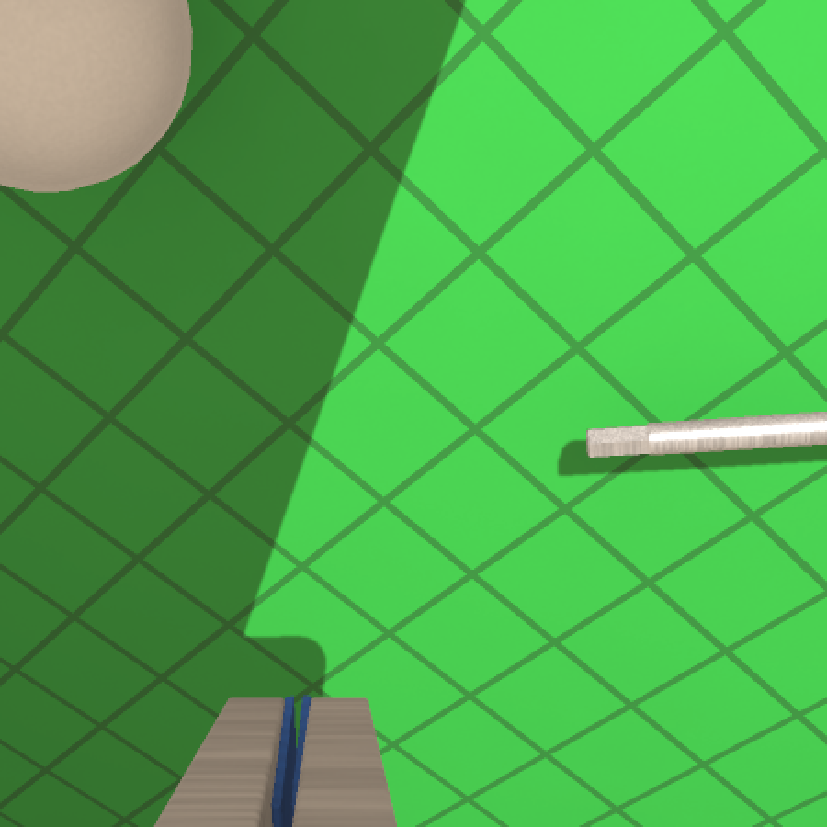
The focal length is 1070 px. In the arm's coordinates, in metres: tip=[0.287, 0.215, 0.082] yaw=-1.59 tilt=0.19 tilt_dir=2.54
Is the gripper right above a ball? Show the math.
Ball: at (35, 81)
Going straight down, the gripper lands at: (370, 414)
Error right in the picture ≈ -0.033 m
Error up in the picture ≈ 0.067 m
Picture right, in the arm's axes = (cos(yaw), sin(yaw)) = (cos(-1.59), sin(-1.59)) = (-0.019, -1.000)
Picture up, in the arm's axes = (-sin(yaw), cos(yaw)) = (1.000, -0.019)
Move = error right · picture right + error up · picture up = -0.033 · (-0.019, -1.000) + 0.067 · (1.000, -0.019) = (0.068, 0.032) m
New position = tip + move = (0.287, 0.215) + (0.068, 0.032) = (0.355, 0.247) m
Length of the move = √(0.068² + 0.032²) = 0.075 m
Lined up (within 0.02 m)? 0.075 ≥ 0.02, so no
